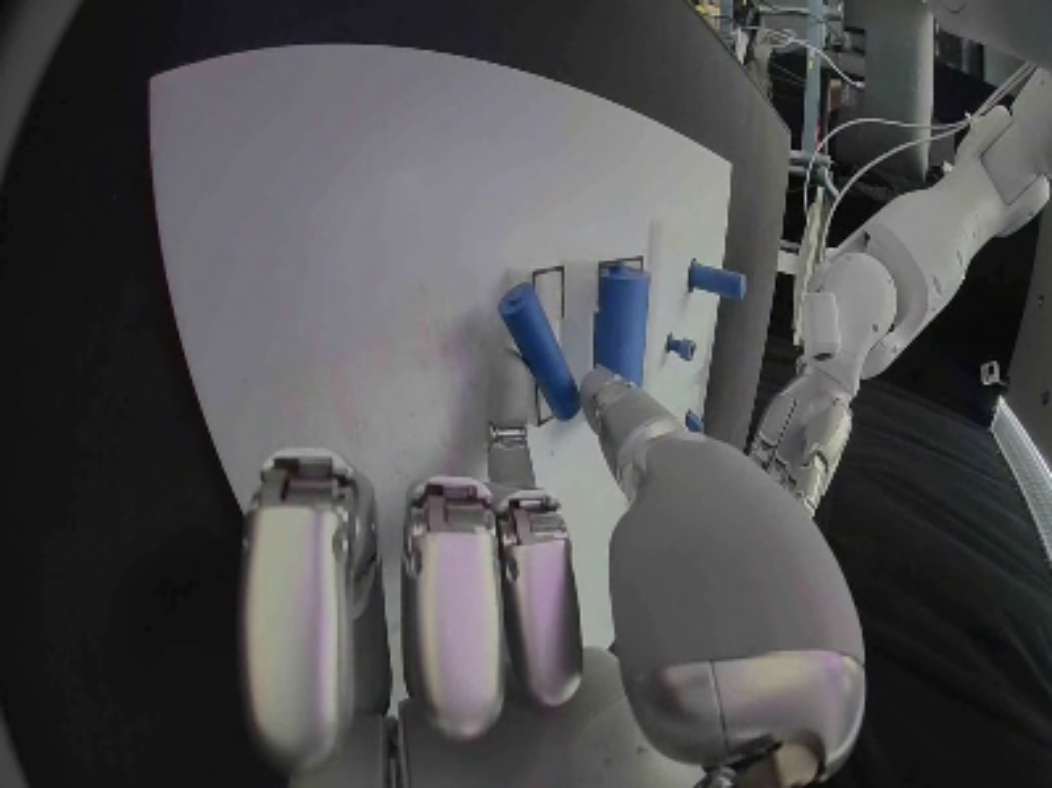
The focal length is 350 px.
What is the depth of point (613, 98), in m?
0.156
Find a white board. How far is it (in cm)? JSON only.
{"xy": [344, 230], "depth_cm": 8.6}
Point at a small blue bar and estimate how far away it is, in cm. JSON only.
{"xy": [707, 278], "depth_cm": 24.5}
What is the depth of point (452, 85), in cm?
9.6
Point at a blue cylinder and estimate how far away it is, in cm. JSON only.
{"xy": [620, 291], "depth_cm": 15.7}
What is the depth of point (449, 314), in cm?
12.4
